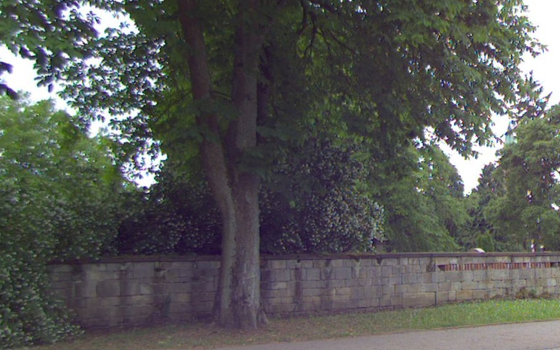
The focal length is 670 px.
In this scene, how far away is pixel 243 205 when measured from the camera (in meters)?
12.8

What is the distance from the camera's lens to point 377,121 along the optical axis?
15442mm

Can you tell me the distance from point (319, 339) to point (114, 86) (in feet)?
30.0

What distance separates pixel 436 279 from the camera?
16226 millimetres

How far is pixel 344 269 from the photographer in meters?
15.4

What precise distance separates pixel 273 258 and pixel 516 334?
5888 millimetres

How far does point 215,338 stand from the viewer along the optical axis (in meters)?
11.2

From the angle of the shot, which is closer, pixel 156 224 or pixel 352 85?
pixel 156 224

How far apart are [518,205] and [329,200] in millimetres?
45539

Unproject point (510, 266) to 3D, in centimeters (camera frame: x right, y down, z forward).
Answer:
(621, 236, 1728)

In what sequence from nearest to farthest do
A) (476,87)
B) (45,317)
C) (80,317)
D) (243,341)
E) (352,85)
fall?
1. (243,341)
2. (45,317)
3. (476,87)
4. (80,317)
5. (352,85)

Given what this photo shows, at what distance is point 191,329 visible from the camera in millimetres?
12117

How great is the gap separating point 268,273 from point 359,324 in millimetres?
3169

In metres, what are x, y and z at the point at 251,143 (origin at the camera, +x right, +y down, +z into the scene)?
(-0.47, -0.53, 12.28)

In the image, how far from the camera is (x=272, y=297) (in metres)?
14.8

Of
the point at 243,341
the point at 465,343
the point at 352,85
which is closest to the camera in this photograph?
the point at 465,343

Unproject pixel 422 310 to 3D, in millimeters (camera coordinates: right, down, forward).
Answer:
(3022, 2790, 13905)

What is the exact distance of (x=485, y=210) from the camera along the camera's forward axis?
2266 inches

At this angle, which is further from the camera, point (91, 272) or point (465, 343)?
point (91, 272)

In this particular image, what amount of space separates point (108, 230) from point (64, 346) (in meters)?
4.16

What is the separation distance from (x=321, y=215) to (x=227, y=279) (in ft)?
10.8

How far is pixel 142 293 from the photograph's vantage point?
13.9 metres

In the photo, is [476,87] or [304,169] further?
[304,169]
